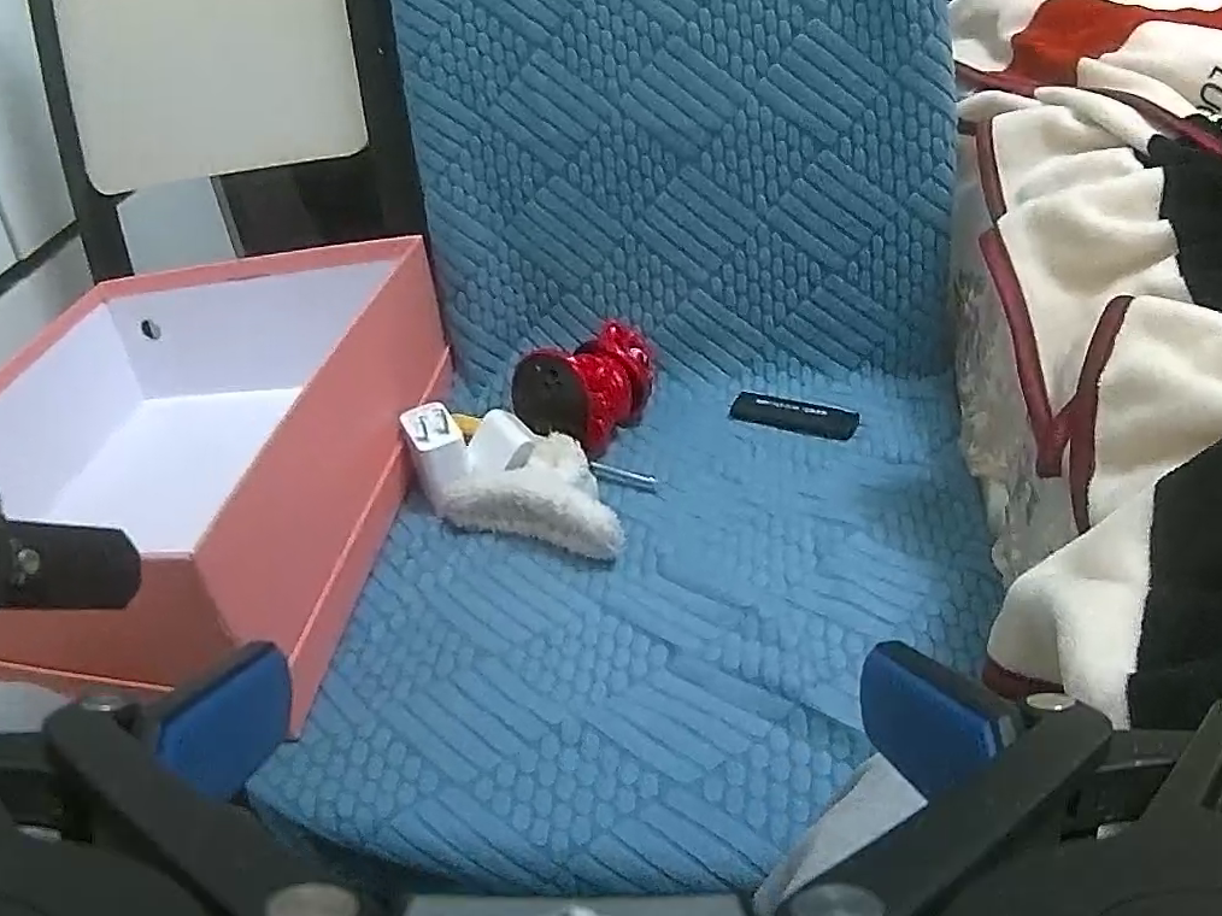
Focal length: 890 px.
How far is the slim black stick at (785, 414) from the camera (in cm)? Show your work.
Real span ≈ 8.5 cm
Opposite edges: (731, 405), (858, 428)
Apparent span = √((858 − 731)² + (428 − 405)²) = 129 px
Distance = focal length × real span ÷ apparent span = 890 × 8.5 ÷ 129 = 58.6 cm
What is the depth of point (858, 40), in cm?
48.6
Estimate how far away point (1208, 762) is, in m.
0.066
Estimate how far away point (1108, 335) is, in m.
0.309
